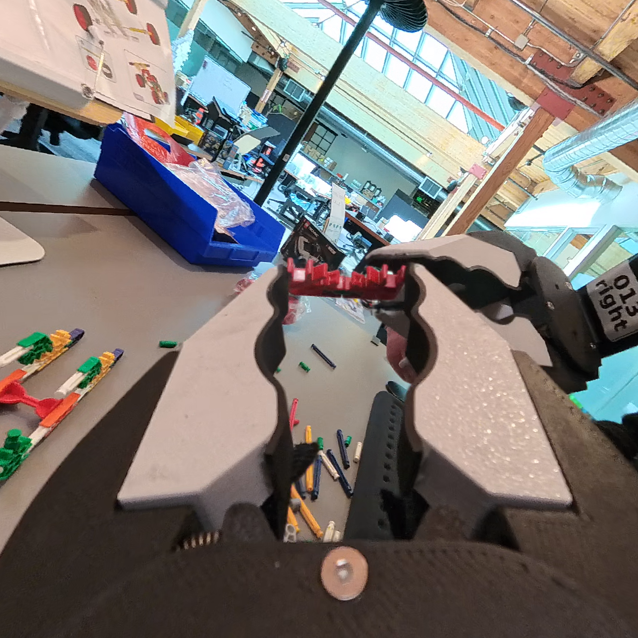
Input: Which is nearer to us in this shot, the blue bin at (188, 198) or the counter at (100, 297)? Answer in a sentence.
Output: In the comparison between the blue bin at (188, 198) and the counter at (100, 297), the closer to the camera is the counter.
